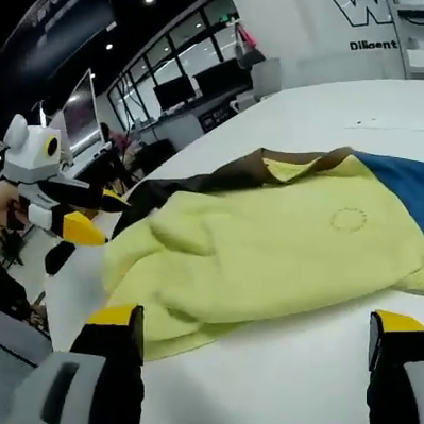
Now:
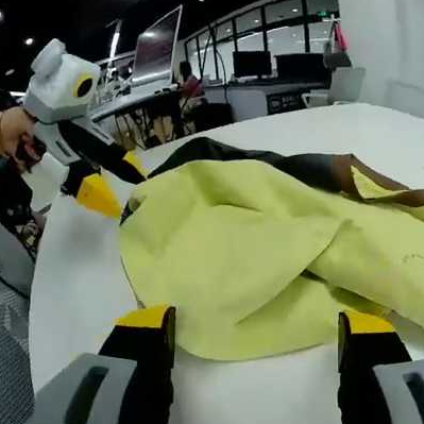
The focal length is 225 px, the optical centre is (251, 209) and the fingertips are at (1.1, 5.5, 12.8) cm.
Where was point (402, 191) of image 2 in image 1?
[316, 160]
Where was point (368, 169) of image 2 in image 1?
[281, 154]
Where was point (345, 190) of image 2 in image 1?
[267, 181]
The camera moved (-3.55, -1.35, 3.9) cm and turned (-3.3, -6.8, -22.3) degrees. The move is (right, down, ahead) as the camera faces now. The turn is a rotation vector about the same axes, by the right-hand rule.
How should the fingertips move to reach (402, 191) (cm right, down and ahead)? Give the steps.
Same point in image 1: (316, 160)
Lens distortion: too large to triangulate
Estimated depth ~ 20.5 cm
Right of the camera ~ 16.4 cm
Down from the camera ~ -2.0 cm
Offset = (right, down, depth) - fingertips = (16.4, -2.0, 20.5) - (1.1, 5.5, 12.8) = (15.3, -7.5, 7.7) cm
Is that point where the fingertips would close? no
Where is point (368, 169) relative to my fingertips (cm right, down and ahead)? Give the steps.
Same point in image 1: (281, 154)
Lens distortion: too large to triangulate
Estimated depth ~ 23.8 cm
Right of the camera ~ 13.8 cm
Down from the camera ~ -4.8 cm
Offset = (right, down, depth) - fingertips = (13.8, -4.8, 23.8) - (1.1, 5.5, 12.8) = (12.7, -10.3, 11.0) cm
Is that point where the fingertips would close? no
